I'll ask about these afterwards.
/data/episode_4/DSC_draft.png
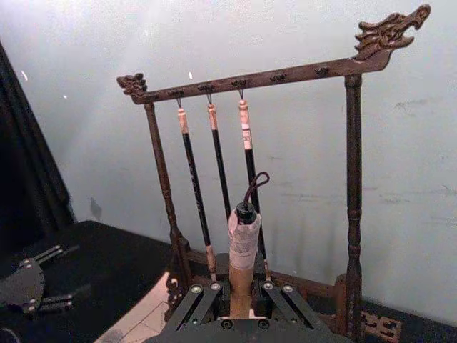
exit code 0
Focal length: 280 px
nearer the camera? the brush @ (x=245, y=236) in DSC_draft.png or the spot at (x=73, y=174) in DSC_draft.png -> brush @ (x=245, y=236) in DSC_draft.png
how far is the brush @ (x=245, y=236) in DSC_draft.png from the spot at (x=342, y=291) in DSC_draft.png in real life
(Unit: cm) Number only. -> 23.3
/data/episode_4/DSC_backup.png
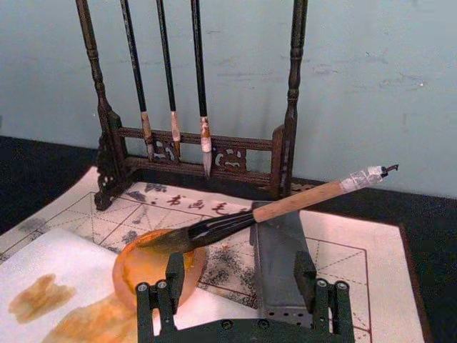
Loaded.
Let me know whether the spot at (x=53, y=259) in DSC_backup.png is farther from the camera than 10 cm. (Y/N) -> Y
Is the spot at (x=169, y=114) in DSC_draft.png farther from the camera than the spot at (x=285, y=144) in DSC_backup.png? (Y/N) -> Y
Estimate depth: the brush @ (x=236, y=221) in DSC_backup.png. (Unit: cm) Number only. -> 27.2
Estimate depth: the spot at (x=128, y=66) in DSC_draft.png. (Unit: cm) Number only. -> 54.0
